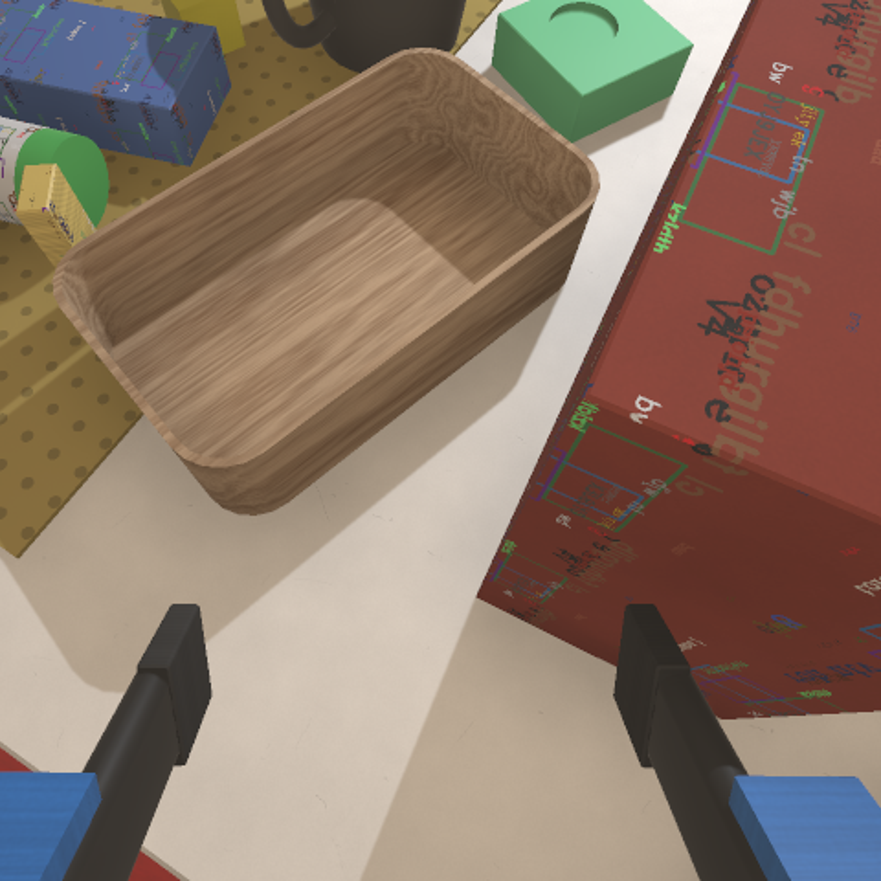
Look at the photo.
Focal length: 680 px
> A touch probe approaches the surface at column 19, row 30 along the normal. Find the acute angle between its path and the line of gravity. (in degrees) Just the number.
0
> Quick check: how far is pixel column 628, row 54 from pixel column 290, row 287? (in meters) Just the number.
0.203
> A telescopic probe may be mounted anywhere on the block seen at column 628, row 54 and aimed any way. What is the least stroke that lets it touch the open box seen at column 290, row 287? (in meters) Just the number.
0.050
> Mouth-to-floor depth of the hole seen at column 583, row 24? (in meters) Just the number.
0.004
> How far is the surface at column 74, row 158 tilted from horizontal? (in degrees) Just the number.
90
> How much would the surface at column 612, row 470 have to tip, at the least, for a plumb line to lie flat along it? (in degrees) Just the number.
0
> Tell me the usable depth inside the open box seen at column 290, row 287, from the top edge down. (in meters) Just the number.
0.048
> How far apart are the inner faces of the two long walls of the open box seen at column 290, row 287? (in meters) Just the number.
0.109
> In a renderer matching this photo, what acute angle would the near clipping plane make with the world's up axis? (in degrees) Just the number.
66
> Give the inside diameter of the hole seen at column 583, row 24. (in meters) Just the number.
0.035
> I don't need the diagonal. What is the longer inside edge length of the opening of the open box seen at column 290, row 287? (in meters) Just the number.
0.191
